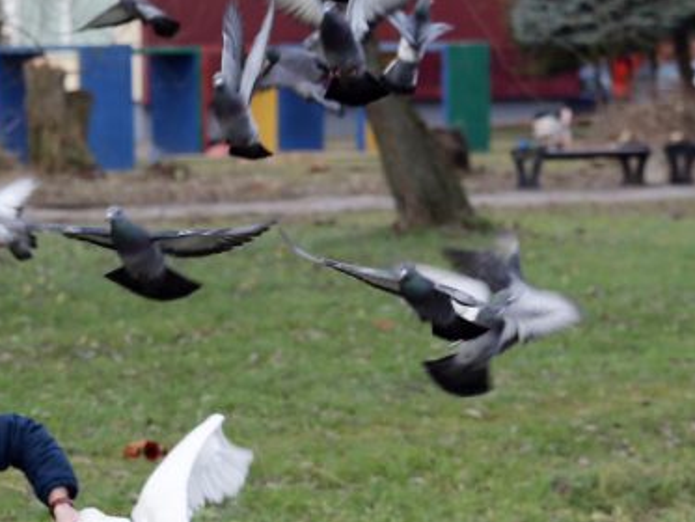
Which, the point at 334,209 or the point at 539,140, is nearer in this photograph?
the point at 334,209

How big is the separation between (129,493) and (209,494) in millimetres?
5588

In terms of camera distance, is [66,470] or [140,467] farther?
[140,467]

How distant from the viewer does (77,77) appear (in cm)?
6570

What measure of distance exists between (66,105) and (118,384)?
28.7 m

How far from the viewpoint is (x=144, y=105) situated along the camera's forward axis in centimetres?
7128

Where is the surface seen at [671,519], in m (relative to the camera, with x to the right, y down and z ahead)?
(1.59, 1.27, 20.27)

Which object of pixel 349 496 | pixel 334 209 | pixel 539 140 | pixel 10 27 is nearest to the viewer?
pixel 349 496

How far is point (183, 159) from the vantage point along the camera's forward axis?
60.3 meters

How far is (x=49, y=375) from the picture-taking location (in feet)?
80.7

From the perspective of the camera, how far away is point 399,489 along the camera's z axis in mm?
20455

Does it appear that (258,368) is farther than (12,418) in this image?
Yes

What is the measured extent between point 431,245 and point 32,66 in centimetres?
2141

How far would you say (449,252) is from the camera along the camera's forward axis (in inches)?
516

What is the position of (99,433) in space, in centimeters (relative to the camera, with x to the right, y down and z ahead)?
(-133, 93, 2207)

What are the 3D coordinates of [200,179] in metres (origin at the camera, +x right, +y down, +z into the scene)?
(-1.84, -1.02, 51.57)

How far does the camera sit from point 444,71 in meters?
67.8

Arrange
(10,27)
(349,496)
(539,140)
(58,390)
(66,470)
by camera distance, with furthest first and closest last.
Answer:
(539,140) → (10,27) → (58,390) → (349,496) → (66,470)

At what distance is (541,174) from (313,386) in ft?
93.2

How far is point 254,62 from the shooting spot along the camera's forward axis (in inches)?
546

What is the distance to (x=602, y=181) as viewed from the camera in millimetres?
51372

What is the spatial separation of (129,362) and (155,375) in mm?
697

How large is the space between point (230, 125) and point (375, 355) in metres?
12.9
